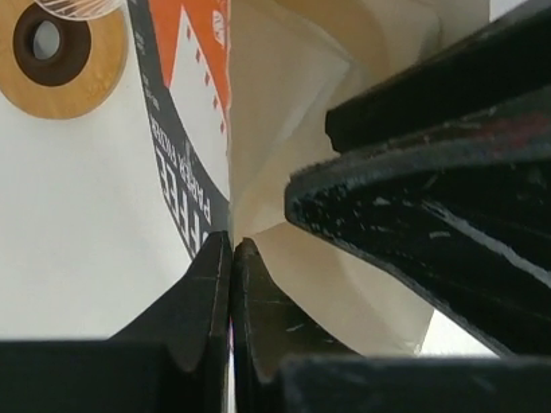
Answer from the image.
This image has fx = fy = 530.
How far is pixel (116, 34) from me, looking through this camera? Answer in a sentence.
Seen from the camera, pixel (116, 34) lies at a depth of 38.7 cm.

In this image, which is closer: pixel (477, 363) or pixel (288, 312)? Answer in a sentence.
Of pixel (477, 363) and pixel (288, 312), the shallower in depth is pixel (477, 363).

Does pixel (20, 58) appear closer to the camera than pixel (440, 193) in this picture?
no

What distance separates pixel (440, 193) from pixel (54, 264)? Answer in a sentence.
From pixel (440, 193) to pixel (54, 264) it is 40.2 cm.

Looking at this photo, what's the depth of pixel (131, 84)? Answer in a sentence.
From the look of it, pixel (131, 84) is 40.0 cm from the camera.

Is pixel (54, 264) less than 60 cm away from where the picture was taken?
yes

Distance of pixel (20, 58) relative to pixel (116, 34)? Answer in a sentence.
The real-world distance between pixel (116, 34) and pixel (20, 58) is approximately 8.3 cm.

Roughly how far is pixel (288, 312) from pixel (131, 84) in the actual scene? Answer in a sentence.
A straight line from pixel (288, 312) to pixel (131, 84) would be 34.8 cm long.

